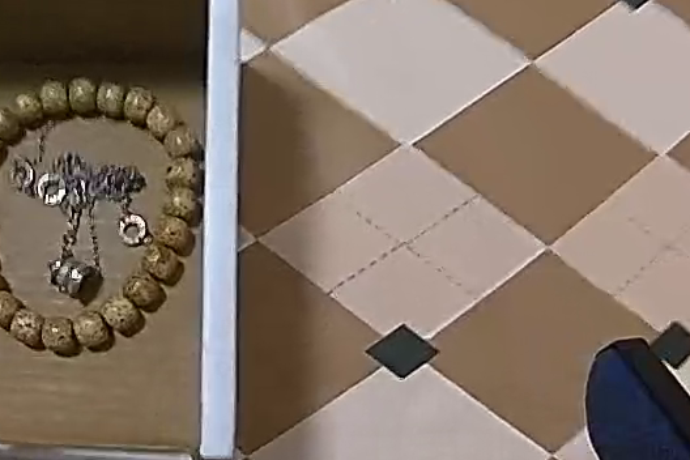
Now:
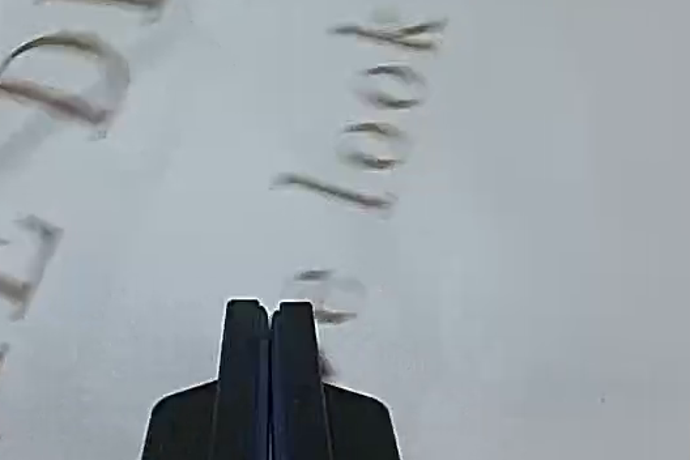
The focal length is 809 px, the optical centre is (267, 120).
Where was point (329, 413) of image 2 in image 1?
on the gripper
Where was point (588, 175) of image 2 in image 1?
out of view
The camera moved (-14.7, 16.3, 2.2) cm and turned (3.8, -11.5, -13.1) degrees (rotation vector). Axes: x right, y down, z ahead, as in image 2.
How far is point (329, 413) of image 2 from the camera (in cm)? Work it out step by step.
Same point in image 1: it moves with the camera, so can't triangulate
Depth by eye: about 9.2 cm
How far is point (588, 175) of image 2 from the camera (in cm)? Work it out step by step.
Same point in image 1: out of view, so can't triangulate
Depth by eye: about 14.2 cm
